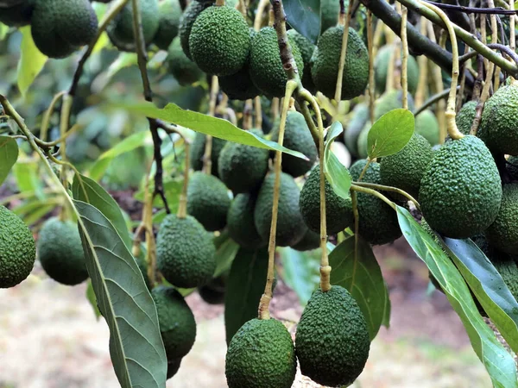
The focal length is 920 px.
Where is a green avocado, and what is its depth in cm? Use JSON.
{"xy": [62, 252], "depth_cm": 119.4}
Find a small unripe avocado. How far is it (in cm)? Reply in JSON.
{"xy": [461, 189], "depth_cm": 78.0}
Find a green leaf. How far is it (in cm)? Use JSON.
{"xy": [205, 125], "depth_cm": 80.5}
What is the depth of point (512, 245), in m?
0.828
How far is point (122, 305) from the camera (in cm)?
85.9
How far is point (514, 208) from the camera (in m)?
0.825
